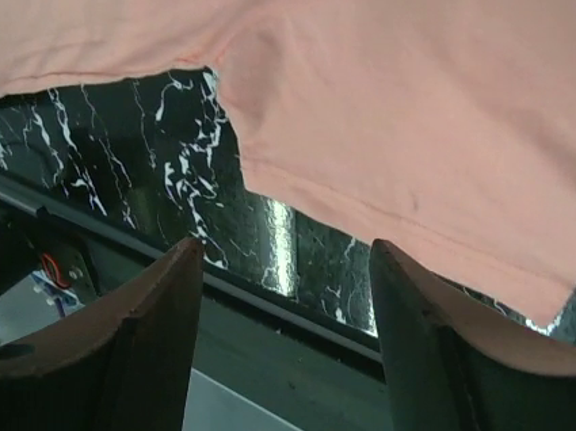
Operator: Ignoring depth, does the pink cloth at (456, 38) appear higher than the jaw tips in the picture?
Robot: Yep.
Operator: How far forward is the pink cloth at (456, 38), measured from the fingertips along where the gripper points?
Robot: Approx. 96 millimetres.
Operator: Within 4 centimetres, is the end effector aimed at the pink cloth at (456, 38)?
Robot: Nope.
